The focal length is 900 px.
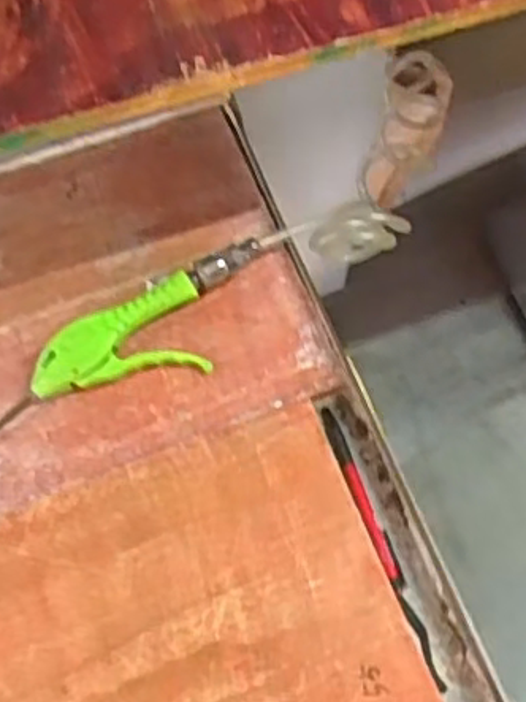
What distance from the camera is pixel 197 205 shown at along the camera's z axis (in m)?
0.732

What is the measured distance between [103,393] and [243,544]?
15.2 centimetres

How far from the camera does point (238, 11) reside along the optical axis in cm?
52.9

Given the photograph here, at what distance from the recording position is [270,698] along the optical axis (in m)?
0.546

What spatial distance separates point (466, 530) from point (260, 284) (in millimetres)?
707

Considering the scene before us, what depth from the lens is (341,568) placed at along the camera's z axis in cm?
57.7

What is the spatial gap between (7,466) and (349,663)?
267mm

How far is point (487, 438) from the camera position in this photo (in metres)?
1.309

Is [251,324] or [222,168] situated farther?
[222,168]

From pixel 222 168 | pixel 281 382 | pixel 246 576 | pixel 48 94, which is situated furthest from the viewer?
pixel 222 168

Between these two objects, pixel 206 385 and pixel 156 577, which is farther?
pixel 206 385

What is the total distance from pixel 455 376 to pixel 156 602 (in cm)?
84.9

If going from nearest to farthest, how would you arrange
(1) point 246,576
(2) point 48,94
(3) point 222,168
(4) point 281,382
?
(2) point 48,94, (1) point 246,576, (4) point 281,382, (3) point 222,168

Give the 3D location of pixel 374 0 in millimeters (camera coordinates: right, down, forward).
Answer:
(65, -204, 510)

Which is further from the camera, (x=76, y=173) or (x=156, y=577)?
(x=76, y=173)

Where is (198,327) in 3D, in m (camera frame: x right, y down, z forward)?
(-0.045, -0.018, 0.671)

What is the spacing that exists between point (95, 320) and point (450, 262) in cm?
85.5

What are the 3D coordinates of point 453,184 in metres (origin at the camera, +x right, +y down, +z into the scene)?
(0.332, -0.290, 1.519)

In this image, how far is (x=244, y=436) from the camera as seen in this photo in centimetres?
63.0

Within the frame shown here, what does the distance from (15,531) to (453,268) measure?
0.939 m

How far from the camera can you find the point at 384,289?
4.525 feet

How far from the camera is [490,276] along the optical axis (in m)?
1.403

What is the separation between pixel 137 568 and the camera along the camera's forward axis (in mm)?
596
